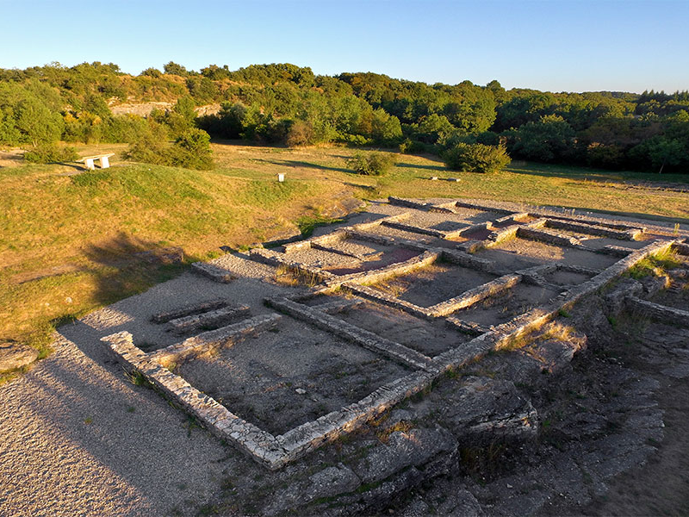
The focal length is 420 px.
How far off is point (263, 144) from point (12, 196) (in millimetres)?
35480

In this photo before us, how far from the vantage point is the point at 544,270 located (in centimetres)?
1199

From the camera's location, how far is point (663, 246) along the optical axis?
13744 mm

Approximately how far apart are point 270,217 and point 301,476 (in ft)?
46.9

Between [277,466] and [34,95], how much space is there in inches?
2029

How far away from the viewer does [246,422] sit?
19.1 feet

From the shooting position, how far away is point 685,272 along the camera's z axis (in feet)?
40.3

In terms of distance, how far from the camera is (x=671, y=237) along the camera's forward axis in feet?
51.0

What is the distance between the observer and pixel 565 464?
19.9 feet

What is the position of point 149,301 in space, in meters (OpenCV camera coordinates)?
(-4.79, 1.05, 10.58)

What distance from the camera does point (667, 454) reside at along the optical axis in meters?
6.11

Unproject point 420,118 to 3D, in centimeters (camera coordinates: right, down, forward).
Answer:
(966, -1767, 5286)

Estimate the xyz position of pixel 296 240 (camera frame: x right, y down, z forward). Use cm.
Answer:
(-176, -66, 1576)

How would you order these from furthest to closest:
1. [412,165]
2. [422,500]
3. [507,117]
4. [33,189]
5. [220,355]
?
[507,117] → [412,165] → [33,189] → [220,355] → [422,500]

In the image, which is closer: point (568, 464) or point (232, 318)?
point (568, 464)

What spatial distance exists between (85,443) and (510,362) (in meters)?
6.85

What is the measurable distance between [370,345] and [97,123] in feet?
147

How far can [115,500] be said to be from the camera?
4.97 metres

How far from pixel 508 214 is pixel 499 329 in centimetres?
1207

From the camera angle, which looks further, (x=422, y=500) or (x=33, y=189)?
(x=33, y=189)

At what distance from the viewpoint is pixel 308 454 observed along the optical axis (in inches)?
215

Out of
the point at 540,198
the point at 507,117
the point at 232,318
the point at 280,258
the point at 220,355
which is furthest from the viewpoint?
the point at 507,117

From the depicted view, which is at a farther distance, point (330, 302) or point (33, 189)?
point (33, 189)
